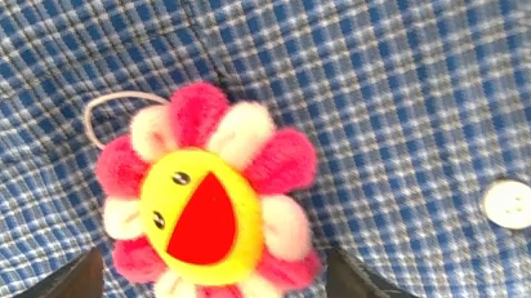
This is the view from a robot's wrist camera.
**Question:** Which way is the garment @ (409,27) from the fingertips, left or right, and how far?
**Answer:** 47 millimetres to the right.

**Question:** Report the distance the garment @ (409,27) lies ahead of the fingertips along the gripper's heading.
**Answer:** 25 millimetres.

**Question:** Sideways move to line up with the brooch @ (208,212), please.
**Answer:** 1 millimetre to the left.

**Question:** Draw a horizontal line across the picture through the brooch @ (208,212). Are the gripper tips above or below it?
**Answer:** In the picture, the gripper tips are below the brooch @ (208,212).

